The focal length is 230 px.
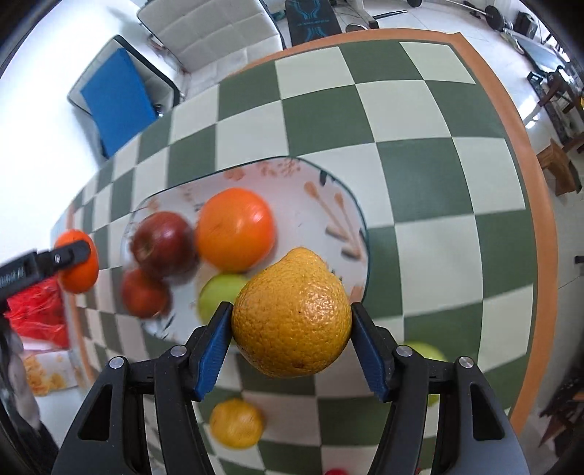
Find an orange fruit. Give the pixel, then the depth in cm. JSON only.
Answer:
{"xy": [235, 228], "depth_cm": 14.7}

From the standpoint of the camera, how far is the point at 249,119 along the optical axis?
0.21m

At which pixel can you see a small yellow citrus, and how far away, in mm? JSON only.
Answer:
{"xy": [236, 422], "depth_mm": 158}

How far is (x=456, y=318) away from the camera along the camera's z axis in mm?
147

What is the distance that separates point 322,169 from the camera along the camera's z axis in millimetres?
156

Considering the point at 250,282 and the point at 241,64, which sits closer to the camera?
the point at 250,282

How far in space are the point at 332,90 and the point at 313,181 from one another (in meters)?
0.12

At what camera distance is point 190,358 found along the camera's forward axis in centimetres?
6.7

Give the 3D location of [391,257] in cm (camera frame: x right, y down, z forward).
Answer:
(8.1, 0.7, 16.8)

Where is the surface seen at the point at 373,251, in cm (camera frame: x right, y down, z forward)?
(6.7, 0.3, 17.2)

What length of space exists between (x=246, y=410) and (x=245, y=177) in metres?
0.22

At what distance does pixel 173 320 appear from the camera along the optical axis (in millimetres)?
214

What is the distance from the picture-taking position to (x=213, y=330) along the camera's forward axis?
8.4cm

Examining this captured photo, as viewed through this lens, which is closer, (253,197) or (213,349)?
(213,349)

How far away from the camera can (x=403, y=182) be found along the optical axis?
0.544ft

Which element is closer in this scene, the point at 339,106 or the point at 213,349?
the point at 213,349

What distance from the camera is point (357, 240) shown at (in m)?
0.15

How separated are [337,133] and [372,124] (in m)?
0.04

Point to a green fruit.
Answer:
(425,352)

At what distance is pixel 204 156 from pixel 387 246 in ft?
0.69

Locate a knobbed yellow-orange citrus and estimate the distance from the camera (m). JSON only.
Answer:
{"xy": [292, 314], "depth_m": 0.086}
